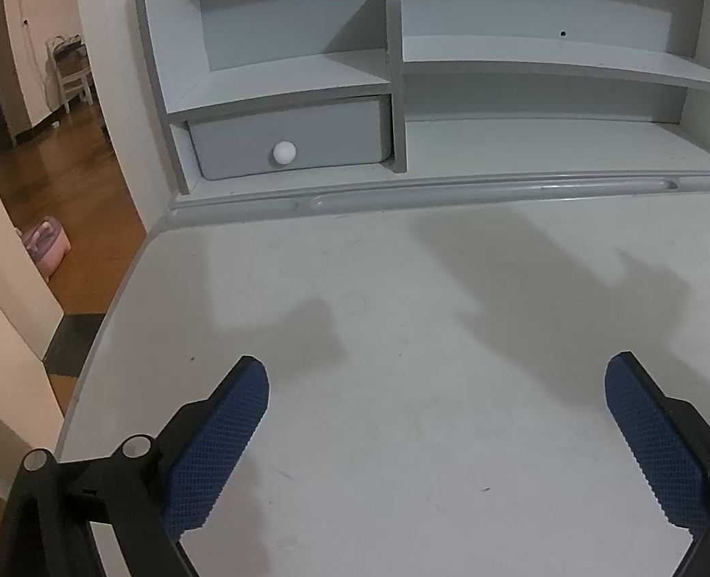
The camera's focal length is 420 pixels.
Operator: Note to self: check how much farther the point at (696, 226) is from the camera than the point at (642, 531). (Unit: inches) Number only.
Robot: 6.3
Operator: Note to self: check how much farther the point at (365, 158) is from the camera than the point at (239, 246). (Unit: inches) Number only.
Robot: 2.7
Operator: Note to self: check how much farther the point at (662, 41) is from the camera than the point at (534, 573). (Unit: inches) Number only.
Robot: 9.5
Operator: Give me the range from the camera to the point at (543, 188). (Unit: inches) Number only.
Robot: 15.4
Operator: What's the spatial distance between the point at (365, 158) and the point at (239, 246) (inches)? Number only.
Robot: 6.8
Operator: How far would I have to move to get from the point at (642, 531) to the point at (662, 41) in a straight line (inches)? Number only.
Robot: 24.5
